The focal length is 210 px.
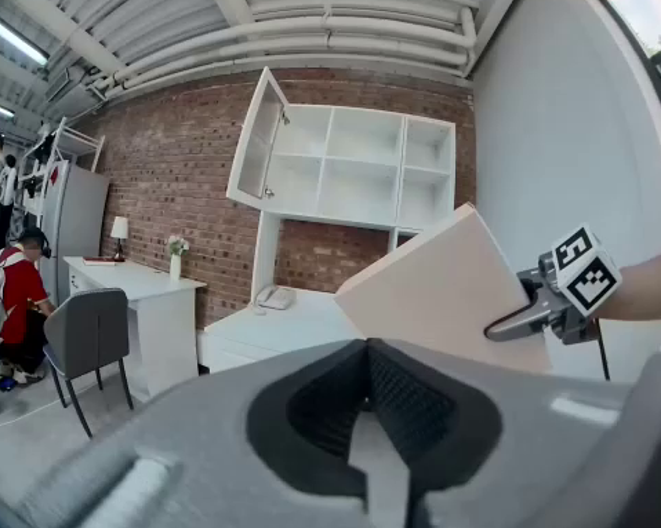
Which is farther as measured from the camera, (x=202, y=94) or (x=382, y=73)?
(x=202, y=94)

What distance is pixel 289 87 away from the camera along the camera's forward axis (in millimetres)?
1312

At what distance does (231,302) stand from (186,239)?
605 mm

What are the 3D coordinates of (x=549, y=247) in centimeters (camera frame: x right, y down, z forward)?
(92.2, -4.5, 59.2)

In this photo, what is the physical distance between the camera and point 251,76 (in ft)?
4.44

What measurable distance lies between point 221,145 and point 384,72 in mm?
1402

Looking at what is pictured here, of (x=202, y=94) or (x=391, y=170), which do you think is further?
(x=202, y=94)

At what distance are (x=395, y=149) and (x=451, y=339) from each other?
1.25m

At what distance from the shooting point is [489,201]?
1.05m

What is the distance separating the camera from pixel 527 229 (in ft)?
2.38

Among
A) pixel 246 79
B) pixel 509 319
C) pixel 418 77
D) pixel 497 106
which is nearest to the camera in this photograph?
pixel 509 319

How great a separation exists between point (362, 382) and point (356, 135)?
1.41 m

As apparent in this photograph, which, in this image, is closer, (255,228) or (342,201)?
(342,201)

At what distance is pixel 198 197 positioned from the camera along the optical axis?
4.809ft

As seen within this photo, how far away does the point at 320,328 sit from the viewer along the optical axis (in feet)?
3.13

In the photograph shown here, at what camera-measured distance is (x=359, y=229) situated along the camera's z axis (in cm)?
130.6

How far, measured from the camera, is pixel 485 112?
0.99 metres

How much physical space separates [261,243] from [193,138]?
125.7 centimetres

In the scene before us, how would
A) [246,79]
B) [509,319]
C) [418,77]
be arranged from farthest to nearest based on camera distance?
[246,79] → [418,77] → [509,319]

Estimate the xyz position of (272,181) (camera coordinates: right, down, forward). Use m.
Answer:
(-0.327, -0.445, 1.087)

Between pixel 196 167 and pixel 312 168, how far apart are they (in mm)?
1020

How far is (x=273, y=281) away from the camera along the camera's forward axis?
4.624ft

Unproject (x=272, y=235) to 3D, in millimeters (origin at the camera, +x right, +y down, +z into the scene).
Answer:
(-347, -168, 1237)
